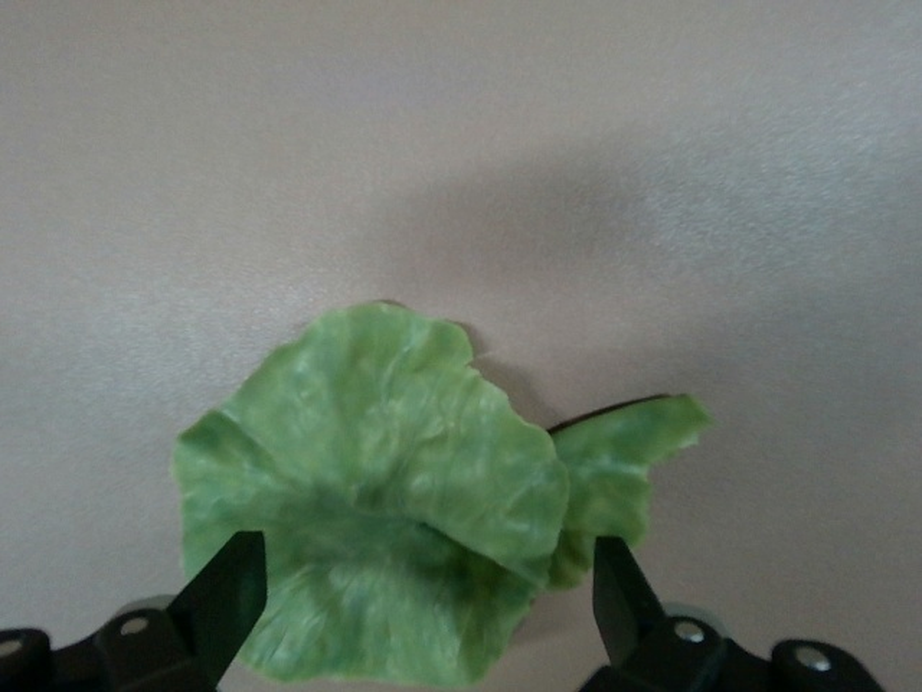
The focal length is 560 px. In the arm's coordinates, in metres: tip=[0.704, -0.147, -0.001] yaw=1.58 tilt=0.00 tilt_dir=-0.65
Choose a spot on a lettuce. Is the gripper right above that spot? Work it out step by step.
Lettuce: at (391, 505)
Where the gripper would land: (430, 563)
Offset right in the image ≈ -0.010 m
Offset up in the image ≈ 0.020 m
Image right, in the arm's axes = (cos(yaw), sin(yaw)) = (cos(1.58), sin(1.58)) = (-0.009, 1.000)
Image up, in the arm's axes = (-sin(yaw), cos(yaw)) = (-1.000, -0.009)
Move = offset right · image right + offset up · image up = -0.010 · (-0.009, 1.000) + 0.020 · (-1.000, -0.009) = (-0.020, -0.010) m
Goal = tip + move = (0.704, -0.147) + (-0.020, -0.010) = (0.684, -0.157) m
Distance to move = √((-0.020)² + (-0.010)²) = 0.022 m
Lined up (within 0.02 m)? 0.022 ≥ 0.02, so no
